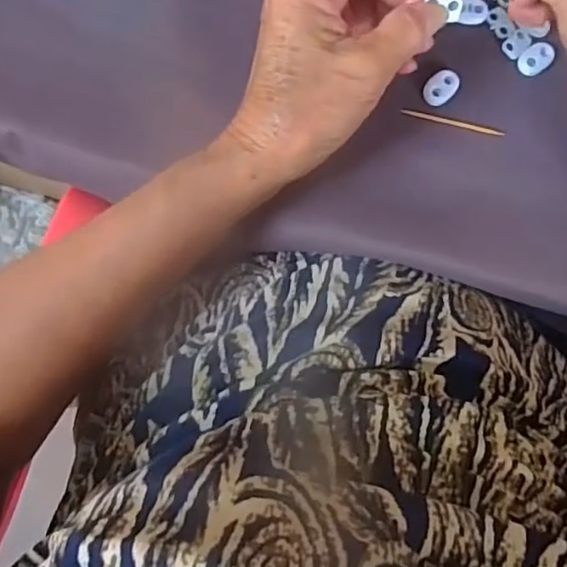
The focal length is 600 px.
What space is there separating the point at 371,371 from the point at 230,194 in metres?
0.103

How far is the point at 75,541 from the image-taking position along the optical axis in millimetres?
198

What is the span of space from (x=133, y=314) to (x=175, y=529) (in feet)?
0.403

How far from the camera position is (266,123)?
0.259 meters

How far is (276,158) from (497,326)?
0.154 meters

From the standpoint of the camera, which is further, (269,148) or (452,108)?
(452,108)

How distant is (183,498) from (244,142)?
0.481ft

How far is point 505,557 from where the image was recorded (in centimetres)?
21.5

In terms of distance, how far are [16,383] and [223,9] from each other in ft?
0.770

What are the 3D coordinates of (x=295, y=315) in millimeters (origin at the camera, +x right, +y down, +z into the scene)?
(7, 15, 313)

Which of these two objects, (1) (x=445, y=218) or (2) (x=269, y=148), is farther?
(1) (x=445, y=218)

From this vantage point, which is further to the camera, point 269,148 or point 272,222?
point 272,222

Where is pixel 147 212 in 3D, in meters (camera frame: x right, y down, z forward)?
(-0.061, -0.034, 0.271)

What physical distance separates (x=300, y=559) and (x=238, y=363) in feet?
0.410

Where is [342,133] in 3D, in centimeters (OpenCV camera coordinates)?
(2.7, -6.9, 26.6)

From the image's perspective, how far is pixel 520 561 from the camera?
0.216 meters

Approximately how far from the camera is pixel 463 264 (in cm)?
36.3

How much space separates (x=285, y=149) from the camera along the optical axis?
10.24 inches

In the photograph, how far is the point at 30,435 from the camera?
0.296 m

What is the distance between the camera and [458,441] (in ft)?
0.822

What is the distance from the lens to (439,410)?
0.257 m
